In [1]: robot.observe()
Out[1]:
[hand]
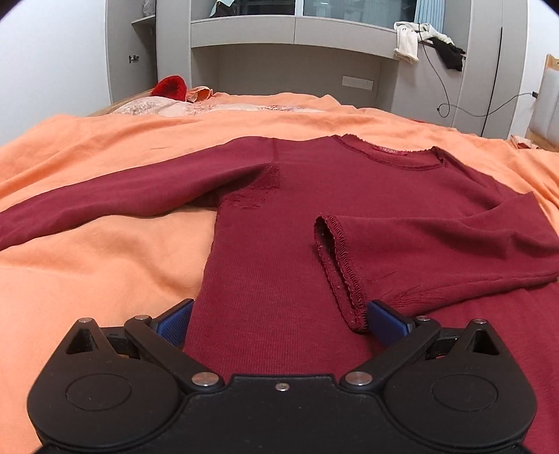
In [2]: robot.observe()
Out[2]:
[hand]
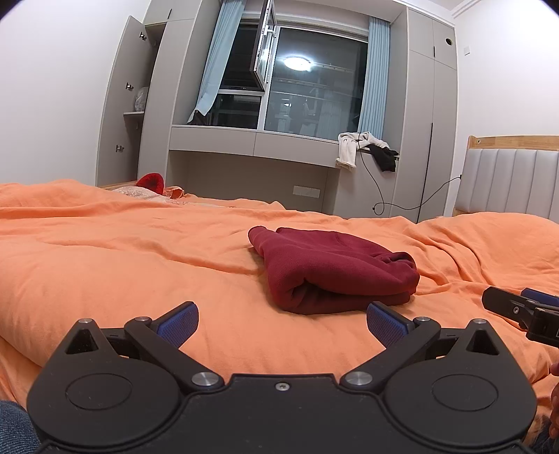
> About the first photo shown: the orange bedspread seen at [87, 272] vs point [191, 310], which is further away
the orange bedspread seen at [87, 272]
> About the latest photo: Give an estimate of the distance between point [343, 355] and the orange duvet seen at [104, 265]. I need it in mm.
283 mm
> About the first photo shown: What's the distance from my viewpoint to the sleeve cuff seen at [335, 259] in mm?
182 mm
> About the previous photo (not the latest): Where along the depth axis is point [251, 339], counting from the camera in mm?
122 mm
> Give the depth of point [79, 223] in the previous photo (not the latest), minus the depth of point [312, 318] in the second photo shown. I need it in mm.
-77 mm
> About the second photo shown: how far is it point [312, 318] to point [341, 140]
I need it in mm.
1800 mm
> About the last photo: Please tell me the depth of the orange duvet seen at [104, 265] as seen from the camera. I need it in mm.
263 mm
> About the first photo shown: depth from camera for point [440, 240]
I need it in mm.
211 mm
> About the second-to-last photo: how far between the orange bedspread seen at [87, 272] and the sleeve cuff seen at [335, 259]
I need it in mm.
182 mm
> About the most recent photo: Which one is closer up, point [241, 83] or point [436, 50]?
point [436, 50]
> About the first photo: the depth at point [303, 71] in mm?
1782 mm
